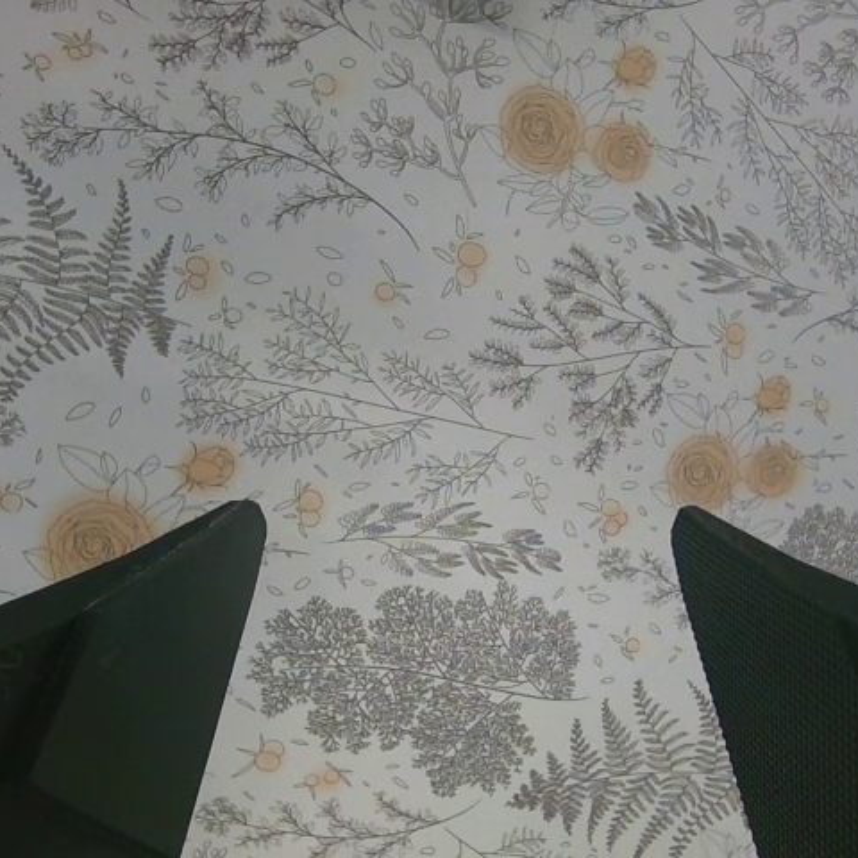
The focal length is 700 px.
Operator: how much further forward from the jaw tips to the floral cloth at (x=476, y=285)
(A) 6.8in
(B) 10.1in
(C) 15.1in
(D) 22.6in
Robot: A
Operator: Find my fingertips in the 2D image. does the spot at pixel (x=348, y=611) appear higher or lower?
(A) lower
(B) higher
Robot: A
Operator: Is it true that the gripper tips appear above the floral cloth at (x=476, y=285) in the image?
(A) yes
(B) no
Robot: B
